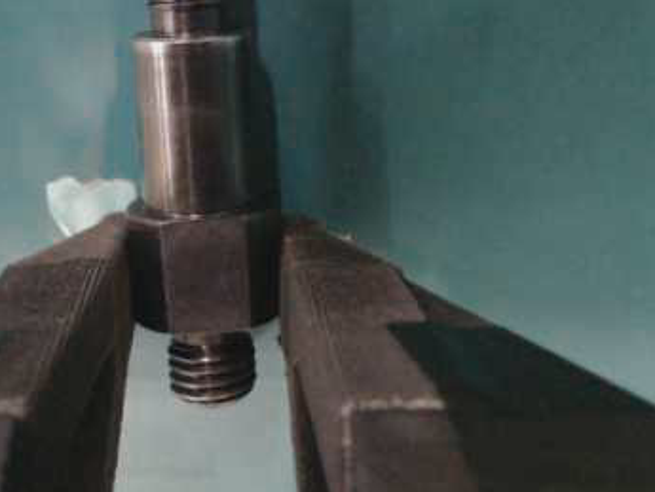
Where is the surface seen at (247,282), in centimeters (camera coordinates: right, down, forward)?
(-1.0, 0.5, 15.5)

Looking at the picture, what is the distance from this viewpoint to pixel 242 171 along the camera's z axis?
6.13 inches

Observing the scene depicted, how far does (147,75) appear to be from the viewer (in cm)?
15.3

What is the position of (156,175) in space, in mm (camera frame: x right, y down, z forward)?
(-22, -9, 155)

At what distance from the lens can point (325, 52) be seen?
0.477ft

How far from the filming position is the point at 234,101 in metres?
0.15

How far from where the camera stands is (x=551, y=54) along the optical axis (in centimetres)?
14.9

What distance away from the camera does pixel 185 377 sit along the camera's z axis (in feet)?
0.53

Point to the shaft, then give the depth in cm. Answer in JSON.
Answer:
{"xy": [194, 126], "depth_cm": 15.3}

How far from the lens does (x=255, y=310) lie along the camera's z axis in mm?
156

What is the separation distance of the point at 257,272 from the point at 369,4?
0.04 metres

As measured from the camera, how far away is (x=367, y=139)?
15.0 centimetres

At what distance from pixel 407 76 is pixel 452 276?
0.088 feet

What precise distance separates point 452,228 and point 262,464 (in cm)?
4.1
